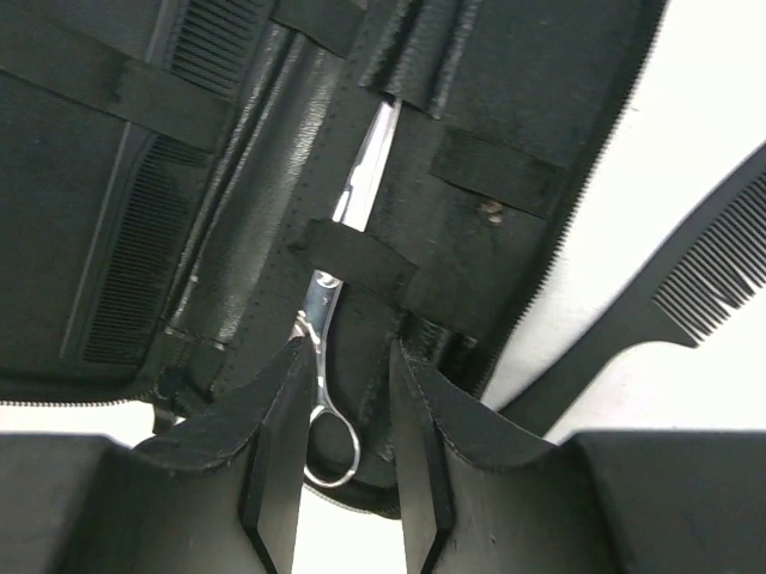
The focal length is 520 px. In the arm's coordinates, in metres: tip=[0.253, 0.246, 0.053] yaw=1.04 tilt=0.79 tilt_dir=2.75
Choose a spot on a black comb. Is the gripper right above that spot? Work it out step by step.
Black comb: pixel (757, 220)
Where the gripper would land: (366, 325)
Offset right in the image ≈ 0.135 m
Offset up in the image ≈ 0.039 m
Image right, in the arm's axes = (cos(yaw), sin(yaw)) = (cos(1.04), sin(1.04)) = (0.506, 0.862)
Image up, in the arm's axes = (-sin(yaw), cos(yaw)) = (-0.862, 0.506)
Move = offset right · image right + offset up · image up = 0.135 · (0.506, 0.862) + 0.039 · (-0.862, 0.506) = (0.035, 0.136) m
New position = tip + move = (0.253, 0.246) + (0.035, 0.136) = (0.288, 0.382) m
Distance to move = √(0.035² + 0.136²) = 0.140 m
Lined up (within 0.02 m)? 0.140 ≥ 0.02, so no
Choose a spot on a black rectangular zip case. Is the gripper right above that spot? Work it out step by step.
Black rectangular zip case: pixel (111, 140)
Where the gripper would land: (366, 325)
Offset right in the image ≈ -0.079 m
Offset up in the image ≈ 0.063 m
Image right, in the arm's axes = (cos(yaw), sin(yaw)) = (cos(1.04), sin(1.04)) = (0.506, 0.862)
Image up, in the arm's axes = (-sin(yaw), cos(yaw)) = (-0.862, 0.506)
Move = offset right · image right + offset up · image up = -0.079 · (0.506, 0.862) + 0.063 · (-0.862, 0.506) = (-0.094, -0.036) m
New position = tip + move = (0.253, 0.246) + (-0.094, -0.036) = (0.159, 0.210) m
Distance to move = √((-0.094)² + (-0.036)²) = 0.101 m
Lined up (within 0.02 m)? 0.101 ≥ 0.02, so no
